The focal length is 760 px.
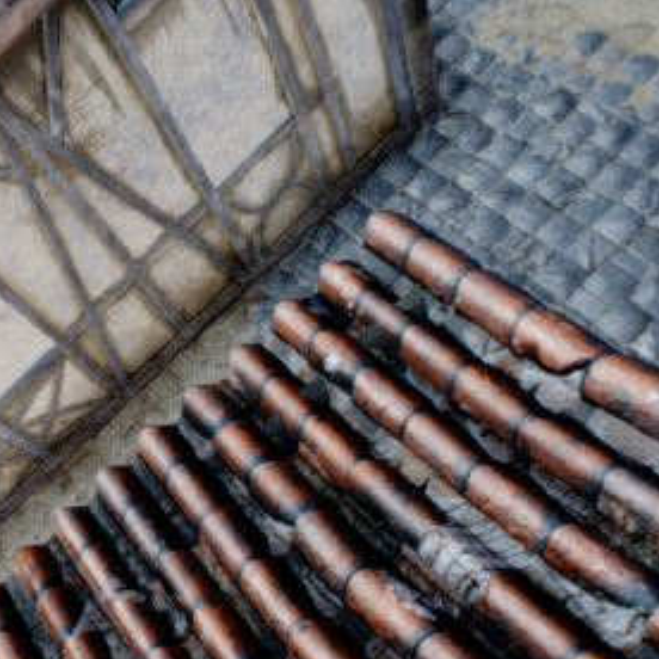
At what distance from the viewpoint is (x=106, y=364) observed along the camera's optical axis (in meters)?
5.58

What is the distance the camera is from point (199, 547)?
6.41ft

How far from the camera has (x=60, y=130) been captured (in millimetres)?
4170

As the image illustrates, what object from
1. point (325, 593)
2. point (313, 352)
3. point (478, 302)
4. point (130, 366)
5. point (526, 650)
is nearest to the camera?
point (526, 650)

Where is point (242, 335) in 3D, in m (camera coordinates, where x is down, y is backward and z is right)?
(0.07, -6.04, -0.70)

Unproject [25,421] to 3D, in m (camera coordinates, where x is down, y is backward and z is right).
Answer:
(0.67, -5.30, -2.24)

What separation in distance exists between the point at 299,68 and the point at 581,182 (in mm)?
2128

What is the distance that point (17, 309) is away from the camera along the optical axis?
462 centimetres

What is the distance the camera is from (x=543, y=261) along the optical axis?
5758mm

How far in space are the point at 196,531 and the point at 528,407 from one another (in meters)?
0.87

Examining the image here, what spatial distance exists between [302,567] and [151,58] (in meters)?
3.43

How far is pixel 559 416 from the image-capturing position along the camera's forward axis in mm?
1809

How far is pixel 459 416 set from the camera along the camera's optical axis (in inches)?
75.3

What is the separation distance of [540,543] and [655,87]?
5323mm

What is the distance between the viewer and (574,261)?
5.71m

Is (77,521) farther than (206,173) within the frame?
No

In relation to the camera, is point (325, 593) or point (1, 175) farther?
point (1, 175)

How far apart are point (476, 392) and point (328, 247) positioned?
4.41 metres

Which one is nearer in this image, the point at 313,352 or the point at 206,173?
the point at 313,352

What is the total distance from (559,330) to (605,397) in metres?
0.20

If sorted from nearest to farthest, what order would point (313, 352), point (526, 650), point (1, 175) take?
point (526, 650) → point (313, 352) → point (1, 175)

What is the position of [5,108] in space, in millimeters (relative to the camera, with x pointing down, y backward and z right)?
(-1113, -3856, -1649)

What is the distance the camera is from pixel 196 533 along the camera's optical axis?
6.49 ft
